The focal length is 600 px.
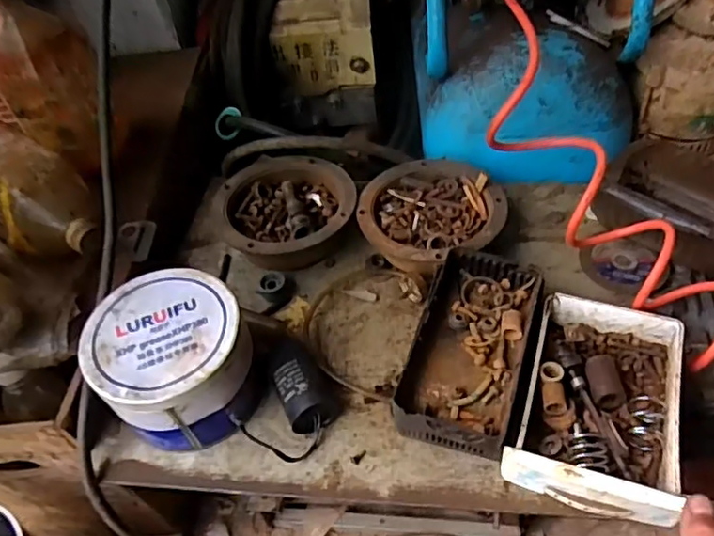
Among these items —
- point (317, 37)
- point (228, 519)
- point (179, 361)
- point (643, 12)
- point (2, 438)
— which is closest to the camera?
point (179, 361)

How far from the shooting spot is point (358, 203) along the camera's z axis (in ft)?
2.078

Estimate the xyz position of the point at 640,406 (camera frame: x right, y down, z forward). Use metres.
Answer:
(0.231, 0.113, 0.476)

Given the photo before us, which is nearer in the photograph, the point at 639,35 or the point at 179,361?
the point at 179,361

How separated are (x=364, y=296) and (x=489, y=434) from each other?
0.696ft

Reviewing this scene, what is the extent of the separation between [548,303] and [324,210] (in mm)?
254

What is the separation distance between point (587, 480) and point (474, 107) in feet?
1.331

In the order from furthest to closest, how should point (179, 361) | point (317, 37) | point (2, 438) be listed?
point (317, 37), point (2, 438), point (179, 361)

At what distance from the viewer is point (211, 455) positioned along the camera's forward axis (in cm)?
51.1

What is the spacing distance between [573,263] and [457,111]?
21.6 centimetres

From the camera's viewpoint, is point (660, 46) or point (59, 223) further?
point (660, 46)

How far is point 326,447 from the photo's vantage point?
50.4cm

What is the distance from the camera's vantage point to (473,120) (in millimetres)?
664

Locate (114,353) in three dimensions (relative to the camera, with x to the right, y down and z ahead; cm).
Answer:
(-18.7, 6.6, 47.4)

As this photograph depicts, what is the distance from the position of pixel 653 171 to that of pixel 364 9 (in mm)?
474

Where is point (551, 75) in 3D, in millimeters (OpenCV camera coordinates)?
(212, -210, 643)

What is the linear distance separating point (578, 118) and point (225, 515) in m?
0.599

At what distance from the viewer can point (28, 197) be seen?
21.27 inches

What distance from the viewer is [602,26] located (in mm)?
713

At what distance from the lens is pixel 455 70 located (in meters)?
0.698

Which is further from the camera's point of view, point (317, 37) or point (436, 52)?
point (317, 37)

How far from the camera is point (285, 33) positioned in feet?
2.910

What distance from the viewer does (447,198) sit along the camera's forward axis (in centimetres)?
63.9
